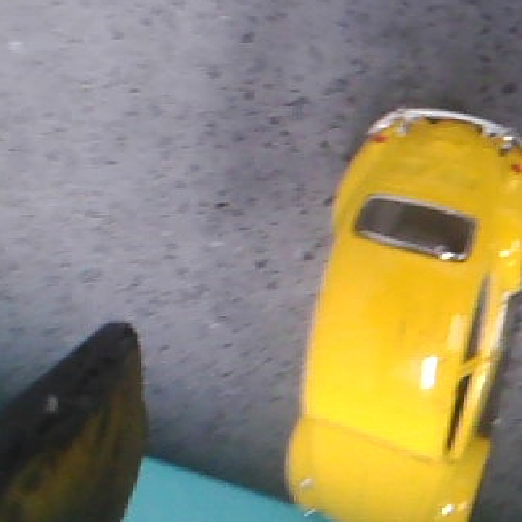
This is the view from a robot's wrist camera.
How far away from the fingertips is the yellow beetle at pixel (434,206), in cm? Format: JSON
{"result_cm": 6.0}
